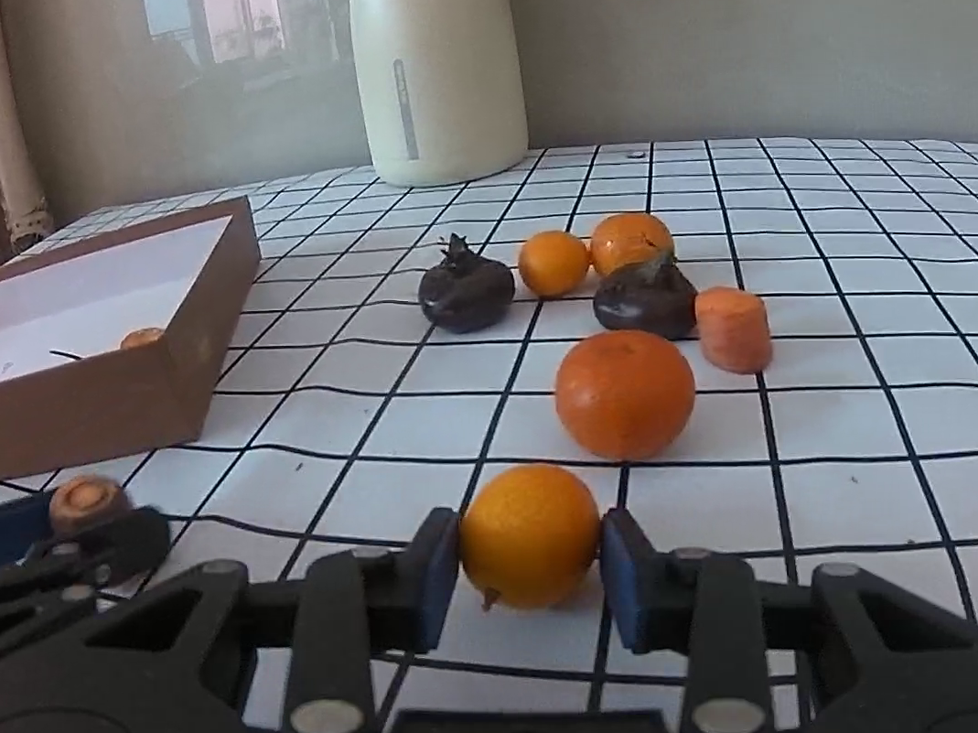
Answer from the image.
If a point cloud filter discards everything nearer than a cutoff distance, which of the round orange fruit at (554, 264) or the small orange at (626, 387) could survive while the other is cut?
the round orange fruit

With a depth crop keeping only points farther than some threshold, which of the small orange at (626, 387) or the round orange fruit at (554, 264) could be kept while the other is removed?
the round orange fruit

Sweeping upward from the bottom border of the picture, would the small orange at (626, 387) be reached after the round orange fruit at (554, 264)?
no

